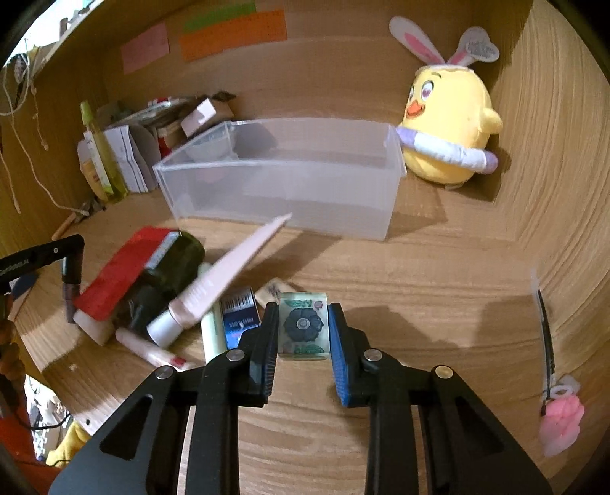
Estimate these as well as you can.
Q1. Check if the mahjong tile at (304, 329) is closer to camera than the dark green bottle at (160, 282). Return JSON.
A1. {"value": true}

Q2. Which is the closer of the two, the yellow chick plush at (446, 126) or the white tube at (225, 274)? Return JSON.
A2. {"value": "white tube"}

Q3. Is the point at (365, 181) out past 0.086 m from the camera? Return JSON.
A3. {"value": true}

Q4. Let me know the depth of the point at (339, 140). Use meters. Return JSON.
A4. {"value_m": 0.301}

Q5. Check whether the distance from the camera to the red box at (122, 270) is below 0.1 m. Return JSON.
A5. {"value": false}

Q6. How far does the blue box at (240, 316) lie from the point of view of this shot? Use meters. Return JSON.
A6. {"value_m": 0.160}

